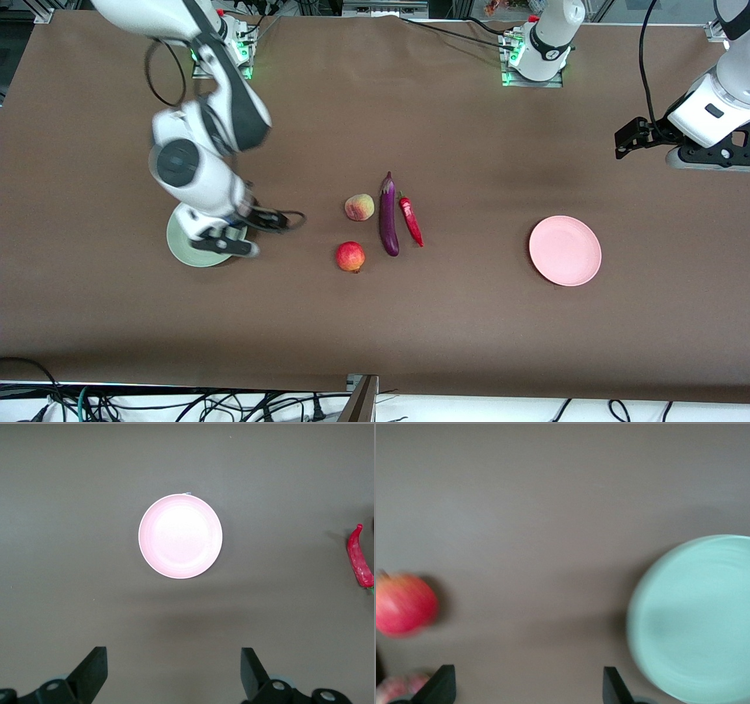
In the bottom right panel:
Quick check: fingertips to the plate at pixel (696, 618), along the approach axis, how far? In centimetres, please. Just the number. 16.0
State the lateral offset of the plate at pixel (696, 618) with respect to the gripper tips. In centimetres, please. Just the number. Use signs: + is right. +20.6
